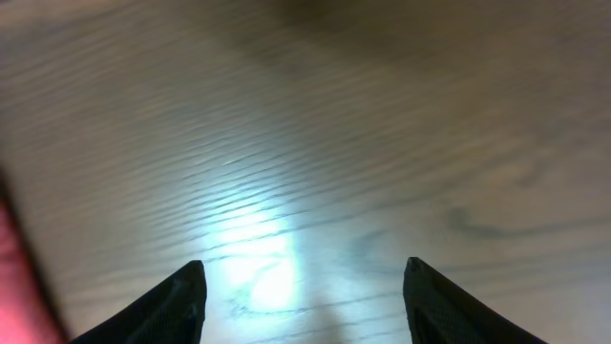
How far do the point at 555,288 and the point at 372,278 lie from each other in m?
0.144

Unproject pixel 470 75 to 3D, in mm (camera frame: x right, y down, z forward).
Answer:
(103, -58, 189)

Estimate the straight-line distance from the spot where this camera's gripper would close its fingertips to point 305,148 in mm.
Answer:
115

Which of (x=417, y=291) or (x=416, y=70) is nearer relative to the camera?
(x=417, y=291)

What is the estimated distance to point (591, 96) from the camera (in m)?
0.195

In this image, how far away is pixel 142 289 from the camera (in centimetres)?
22.4

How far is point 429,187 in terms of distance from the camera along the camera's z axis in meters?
0.209

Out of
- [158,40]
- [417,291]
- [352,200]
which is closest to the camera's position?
[417,291]

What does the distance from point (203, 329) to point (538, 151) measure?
0.272 meters

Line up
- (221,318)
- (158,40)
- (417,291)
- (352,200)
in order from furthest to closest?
1. (221,318)
2. (352,200)
3. (158,40)
4. (417,291)

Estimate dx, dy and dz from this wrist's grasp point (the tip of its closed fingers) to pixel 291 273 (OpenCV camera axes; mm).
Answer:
(-8, 40, 131)

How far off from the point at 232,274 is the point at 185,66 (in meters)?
0.144

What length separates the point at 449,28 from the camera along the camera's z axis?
0.180m

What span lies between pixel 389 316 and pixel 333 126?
15.6 cm

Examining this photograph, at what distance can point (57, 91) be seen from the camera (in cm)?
18.2

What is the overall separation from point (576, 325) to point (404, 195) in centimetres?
19.1

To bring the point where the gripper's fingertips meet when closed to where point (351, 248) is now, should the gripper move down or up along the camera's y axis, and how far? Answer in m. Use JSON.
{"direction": "down", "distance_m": 0.021}

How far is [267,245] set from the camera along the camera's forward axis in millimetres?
218

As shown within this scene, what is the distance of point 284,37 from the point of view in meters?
0.179

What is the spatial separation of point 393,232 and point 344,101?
0.323 feet

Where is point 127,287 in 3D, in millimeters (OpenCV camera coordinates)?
(-127, 85, 223)

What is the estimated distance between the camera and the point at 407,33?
18.0 cm

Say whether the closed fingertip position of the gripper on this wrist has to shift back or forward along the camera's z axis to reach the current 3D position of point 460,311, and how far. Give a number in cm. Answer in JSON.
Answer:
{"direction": "back", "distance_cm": 3.2}

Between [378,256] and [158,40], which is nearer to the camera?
[158,40]

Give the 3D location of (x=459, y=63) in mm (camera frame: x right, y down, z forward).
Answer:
(95, -65, 186)

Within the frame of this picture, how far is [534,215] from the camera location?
8.60 inches

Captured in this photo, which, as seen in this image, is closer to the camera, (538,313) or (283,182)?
(283,182)
